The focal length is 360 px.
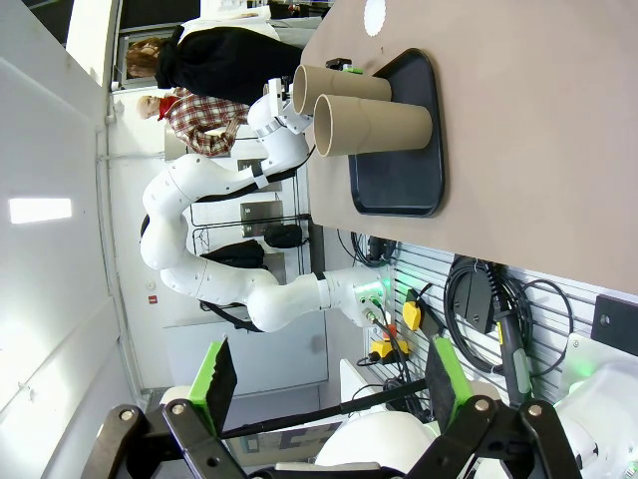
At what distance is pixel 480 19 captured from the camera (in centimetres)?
34.3

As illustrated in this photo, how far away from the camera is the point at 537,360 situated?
49.5 centimetres

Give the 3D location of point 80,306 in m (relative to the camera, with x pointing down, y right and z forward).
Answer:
(0.546, -2.273, 2.872)

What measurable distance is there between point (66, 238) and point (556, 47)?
3.517 metres

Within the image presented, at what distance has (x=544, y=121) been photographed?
0.297 meters

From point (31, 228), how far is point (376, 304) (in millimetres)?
2562

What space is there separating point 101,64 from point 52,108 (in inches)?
57.87

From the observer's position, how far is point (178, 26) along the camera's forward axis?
73.58 inches

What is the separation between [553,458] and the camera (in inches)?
2.73

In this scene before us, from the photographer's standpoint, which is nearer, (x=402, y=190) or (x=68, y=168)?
(x=402, y=190)

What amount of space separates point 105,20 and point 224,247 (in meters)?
3.343

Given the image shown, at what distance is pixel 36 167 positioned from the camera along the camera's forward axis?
215.1 centimetres

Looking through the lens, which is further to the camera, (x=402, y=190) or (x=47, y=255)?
(x=47, y=255)

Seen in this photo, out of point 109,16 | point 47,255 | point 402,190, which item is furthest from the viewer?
point 109,16

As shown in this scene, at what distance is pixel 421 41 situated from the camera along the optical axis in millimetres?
472

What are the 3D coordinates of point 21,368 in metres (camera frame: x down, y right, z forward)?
(0.776, -1.940, 1.671)

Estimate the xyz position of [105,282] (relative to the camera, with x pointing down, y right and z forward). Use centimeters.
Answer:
(38.7, -247.2, 364.2)

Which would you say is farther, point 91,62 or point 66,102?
point 91,62

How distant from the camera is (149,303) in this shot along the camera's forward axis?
163.23 inches

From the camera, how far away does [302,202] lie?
4.543 metres

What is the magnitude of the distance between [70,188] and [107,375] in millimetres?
1969

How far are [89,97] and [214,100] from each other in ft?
7.330

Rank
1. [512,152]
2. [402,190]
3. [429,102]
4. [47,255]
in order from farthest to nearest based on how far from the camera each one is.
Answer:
1. [47,255]
2. [402,190]
3. [429,102]
4. [512,152]
